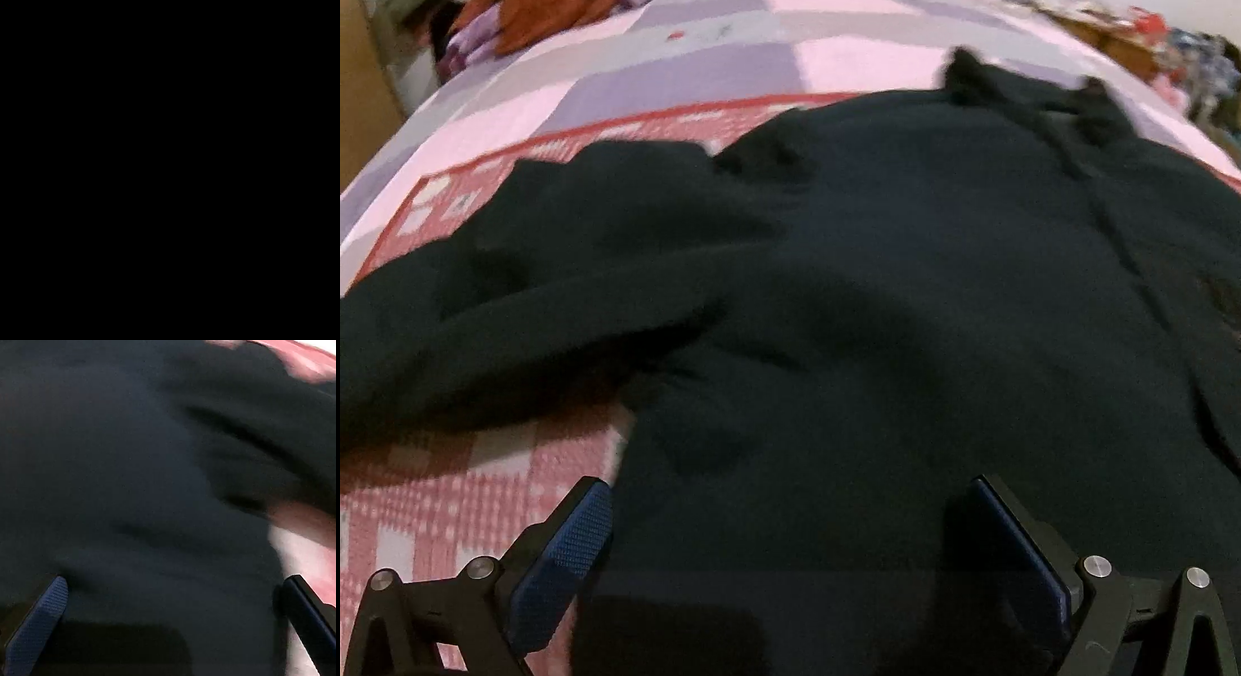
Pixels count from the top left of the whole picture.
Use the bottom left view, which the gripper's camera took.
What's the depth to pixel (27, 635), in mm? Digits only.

71

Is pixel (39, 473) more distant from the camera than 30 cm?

Nope.

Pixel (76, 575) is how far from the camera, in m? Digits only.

0.107

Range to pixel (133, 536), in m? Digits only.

0.116

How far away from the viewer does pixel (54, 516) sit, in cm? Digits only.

11.4

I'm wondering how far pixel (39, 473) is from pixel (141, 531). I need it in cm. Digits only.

5.9

